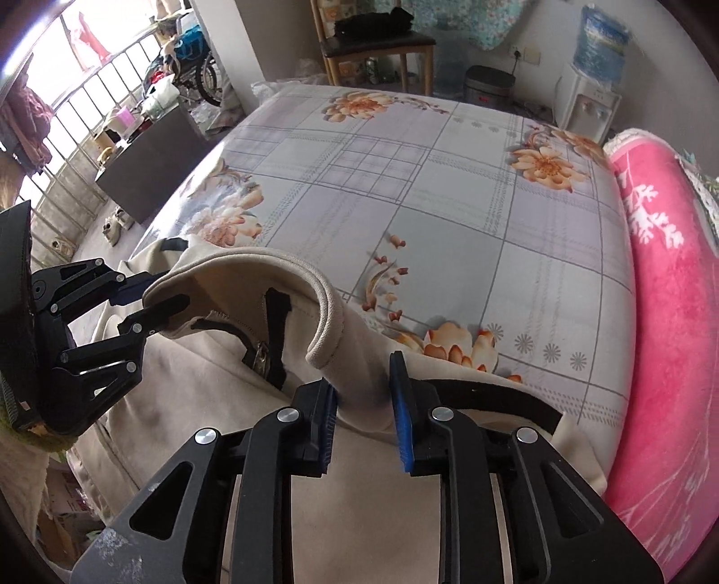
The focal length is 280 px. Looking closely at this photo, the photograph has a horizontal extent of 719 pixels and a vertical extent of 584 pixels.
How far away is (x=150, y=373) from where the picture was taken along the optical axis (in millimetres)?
189

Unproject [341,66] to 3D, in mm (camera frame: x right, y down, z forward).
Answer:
(-132, -1167, 1048)

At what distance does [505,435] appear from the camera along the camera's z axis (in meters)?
0.069

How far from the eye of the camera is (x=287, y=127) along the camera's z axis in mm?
343

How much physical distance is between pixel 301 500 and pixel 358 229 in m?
0.222

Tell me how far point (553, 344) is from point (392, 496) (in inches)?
6.15

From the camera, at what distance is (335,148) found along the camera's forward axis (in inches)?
11.85

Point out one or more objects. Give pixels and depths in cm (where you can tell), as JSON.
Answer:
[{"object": "rolled pink blanket", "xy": [665, 292]}, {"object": "grey checked floral sheet", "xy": [405, 180], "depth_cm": 26.4}, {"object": "bin", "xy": [488, 86], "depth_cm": 87.1}]

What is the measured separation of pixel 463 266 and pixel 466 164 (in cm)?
13.4

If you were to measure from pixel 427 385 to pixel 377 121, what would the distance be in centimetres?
34.7

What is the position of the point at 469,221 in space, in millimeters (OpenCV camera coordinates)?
(93, -67, 234)

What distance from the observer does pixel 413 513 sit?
12.5 centimetres

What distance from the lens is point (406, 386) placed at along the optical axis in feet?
0.302

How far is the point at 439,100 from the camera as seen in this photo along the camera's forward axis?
33.4cm

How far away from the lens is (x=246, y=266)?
12.1 cm

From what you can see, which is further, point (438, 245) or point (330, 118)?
point (330, 118)

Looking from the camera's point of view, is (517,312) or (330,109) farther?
(330,109)

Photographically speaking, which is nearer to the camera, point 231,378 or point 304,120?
point 231,378
